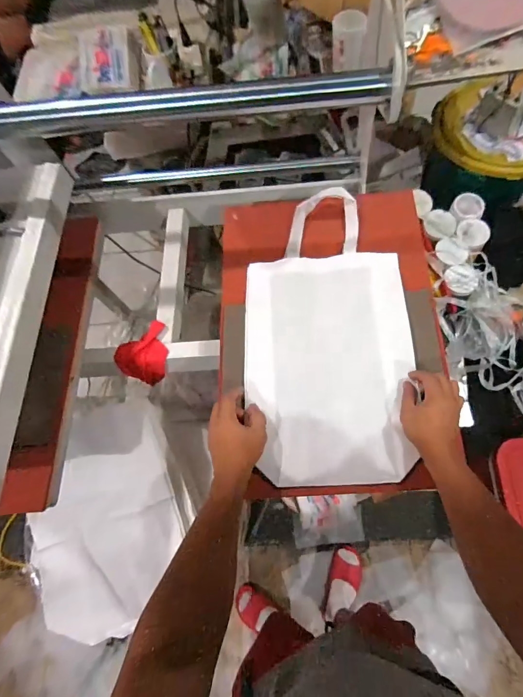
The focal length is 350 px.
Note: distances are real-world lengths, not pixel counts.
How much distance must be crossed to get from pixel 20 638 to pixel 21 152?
1691mm

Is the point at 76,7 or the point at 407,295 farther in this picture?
the point at 76,7

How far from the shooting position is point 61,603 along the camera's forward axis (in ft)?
2.337

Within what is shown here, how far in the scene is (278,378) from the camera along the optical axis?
2.037 feet

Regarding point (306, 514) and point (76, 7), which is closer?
point (306, 514)

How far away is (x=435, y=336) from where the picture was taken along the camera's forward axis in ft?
1.955

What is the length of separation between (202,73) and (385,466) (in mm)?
1150

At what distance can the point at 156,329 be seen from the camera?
2.704 feet

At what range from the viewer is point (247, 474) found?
514 millimetres

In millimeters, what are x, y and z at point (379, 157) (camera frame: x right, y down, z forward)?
(522, -809, 1553)

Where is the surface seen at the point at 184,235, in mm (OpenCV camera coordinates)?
(-182, -279, 968)

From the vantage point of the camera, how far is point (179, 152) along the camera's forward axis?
5.743ft

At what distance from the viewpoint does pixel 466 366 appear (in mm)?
1004

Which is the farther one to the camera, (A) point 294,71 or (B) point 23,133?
(A) point 294,71

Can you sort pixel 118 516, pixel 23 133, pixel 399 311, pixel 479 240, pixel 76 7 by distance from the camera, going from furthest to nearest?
pixel 76 7 → pixel 479 240 → pixel 23 133 → pixel 118 516 → pixel 399 311

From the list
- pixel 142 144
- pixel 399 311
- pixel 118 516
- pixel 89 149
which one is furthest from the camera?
pixel 89 149

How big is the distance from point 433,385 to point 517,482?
27.94 inches

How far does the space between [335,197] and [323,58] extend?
0.569 meters

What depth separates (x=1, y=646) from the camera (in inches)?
55.39

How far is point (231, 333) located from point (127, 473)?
1.361ft

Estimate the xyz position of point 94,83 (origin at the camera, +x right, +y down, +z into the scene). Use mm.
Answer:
(-413, -672, 1056)

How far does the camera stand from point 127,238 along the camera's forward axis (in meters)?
1.812

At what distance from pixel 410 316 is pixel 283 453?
1.079 feet
